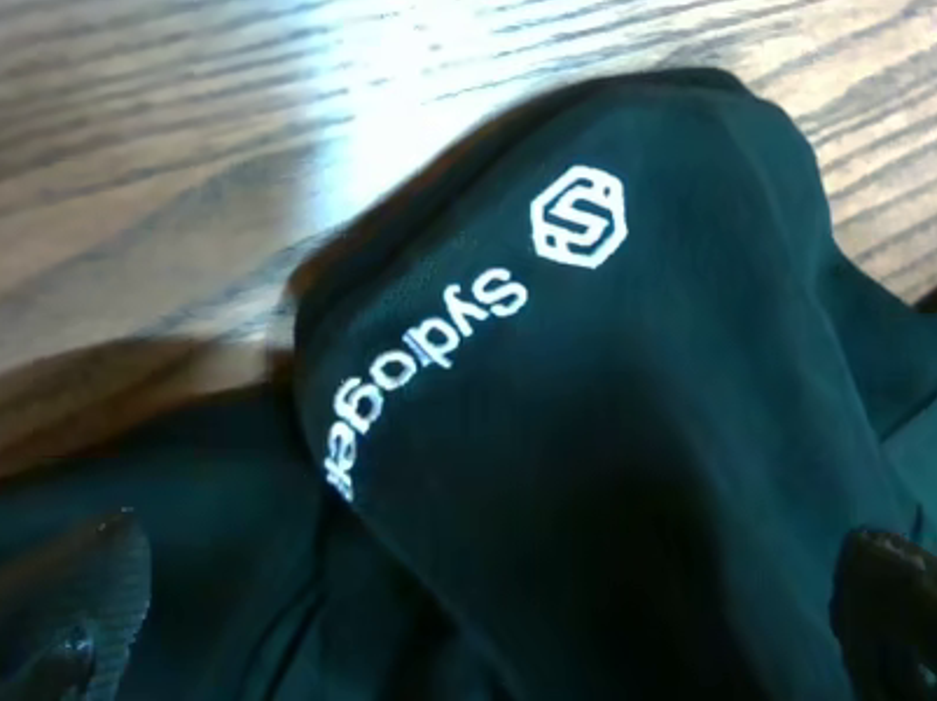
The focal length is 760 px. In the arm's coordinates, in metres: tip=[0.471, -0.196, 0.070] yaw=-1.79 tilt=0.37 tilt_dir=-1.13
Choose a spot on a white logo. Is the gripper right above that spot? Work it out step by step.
White logo: pixel (575, 213)
Where the gripper would land: (417, 414)
Gap right in the image ≈ 0.029 m
Gap up in the image ≈ 0.035 m
Image right, in the arm's axes = (cos(yaw), sin(yaw)) = (cos(-1.79), sin(-1.79)) = (-0.217, -0.976)
Image up, in the arm's axes = (-sin(yaw), cos(yaw)) = (0.976, -0.217)
Move = gap right × image right + gap up × image up = 0.029 × (-0.217, -0.976) + 0.035 × (0.976, -0.217) = (0.028, -0.036) m
Goal = tip + move = (0.471, -0.196) + (0.028, -0.036) = (0.499, -0.232) m
Distance to move = √(0.028² + (-0.036)²) = 0.046 m
Lined up (within 0.02 m)? 0.046 ≥ 0.02, so no
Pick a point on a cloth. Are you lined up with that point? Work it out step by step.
Cloth: pixel (496, 620)
Where the gripper would land: (417, 414)
Gap right in the image ≈ 0.012 m
Gap up in the image ≈ -0.039 m
Image right, in the arm's axes = (cos(yaw), sin(yaw)) = (cos(-1.79), sin(-1.79)) = (-0.217, -0.976)
Image up, in the arm's axes = (-sin(yaw), cos(yaw)) = (0.976, -0.217)
Move = gap right × image right + gap up × image up = 0.012 × (-0.217, -0.976) + (-0.039) × (0.976, -0.217) = (-0.041, -0.003) m
Goal = tip + move = (0.471, -0.196) + (-0.041, -0.003) = (0.430, -0.199) m
Distance to move = √((-0.041)² + (-0.003)²) = 0.041 m
Lined up (within 0.02 m)? 0.041 ≥ 0.02, so no
